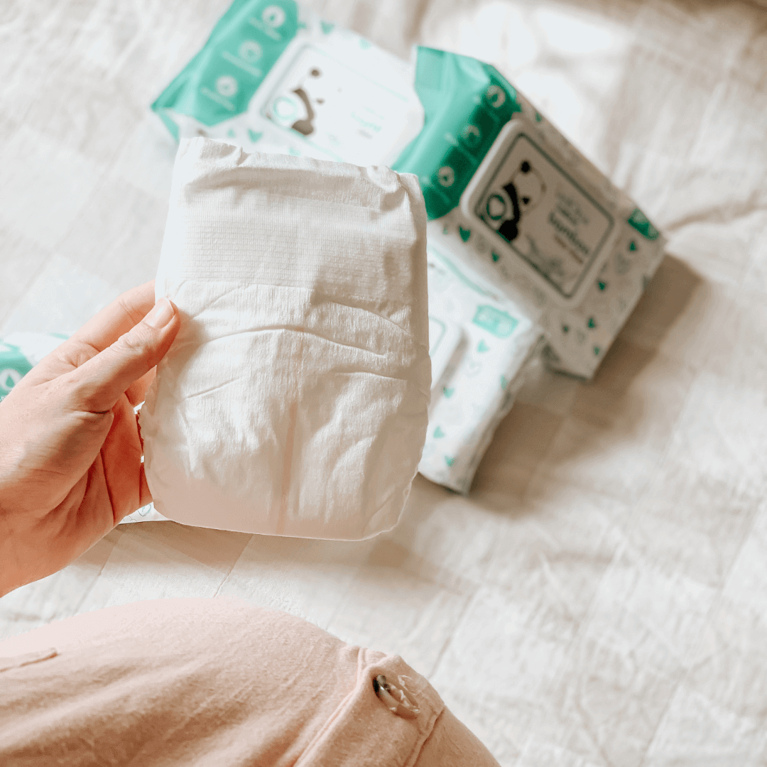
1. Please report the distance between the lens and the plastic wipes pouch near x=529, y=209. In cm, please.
Roughly 58.6 cm from the viewpoint.
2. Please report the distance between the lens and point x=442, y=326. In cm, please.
Roughly 61.1 cm from the viewpoint.
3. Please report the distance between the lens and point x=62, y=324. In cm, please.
Roughly 61.7 cm from the viewpoint.
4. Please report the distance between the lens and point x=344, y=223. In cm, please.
Roughly 44.2 cm from the viewpoint.
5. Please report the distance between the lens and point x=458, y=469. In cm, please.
Roughly 60.4 cm from the viewpoint.
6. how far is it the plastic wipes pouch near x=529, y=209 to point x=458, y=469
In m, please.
0.155 m
